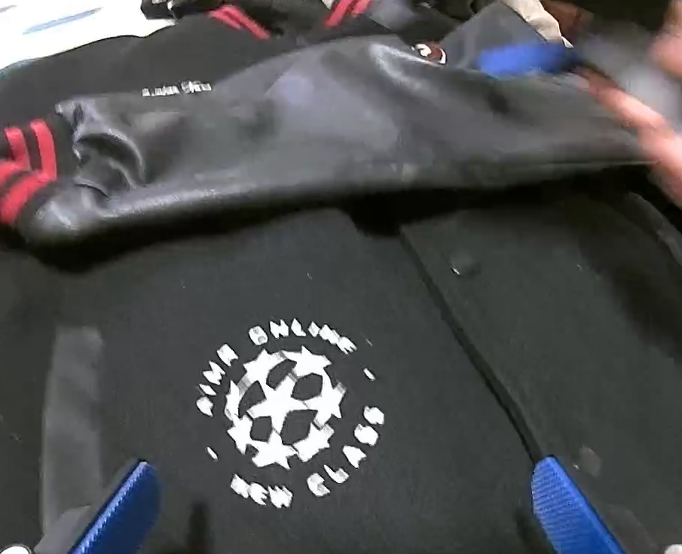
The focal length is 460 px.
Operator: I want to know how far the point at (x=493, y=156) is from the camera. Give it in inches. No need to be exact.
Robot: 10
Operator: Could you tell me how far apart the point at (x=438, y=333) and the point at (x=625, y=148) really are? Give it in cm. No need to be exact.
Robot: 23
